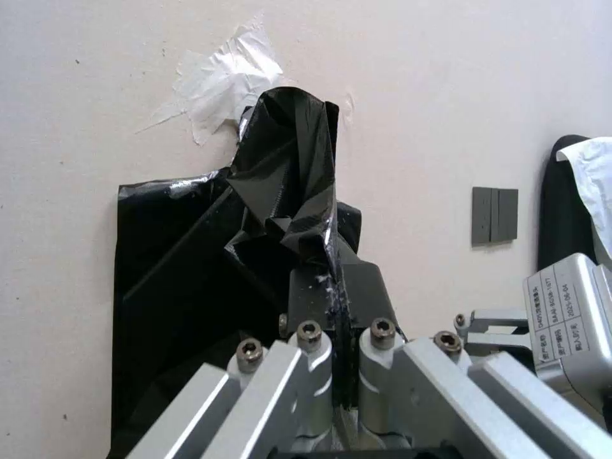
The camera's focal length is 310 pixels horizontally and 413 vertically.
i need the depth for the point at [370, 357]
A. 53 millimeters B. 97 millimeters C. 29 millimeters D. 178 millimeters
B

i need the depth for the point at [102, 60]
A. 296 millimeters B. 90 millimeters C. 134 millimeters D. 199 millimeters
A

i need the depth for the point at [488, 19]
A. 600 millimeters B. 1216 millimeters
A

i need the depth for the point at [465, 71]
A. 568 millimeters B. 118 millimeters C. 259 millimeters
A

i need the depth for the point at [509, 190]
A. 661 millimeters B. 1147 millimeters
A

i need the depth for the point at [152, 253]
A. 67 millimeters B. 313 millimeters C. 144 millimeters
B

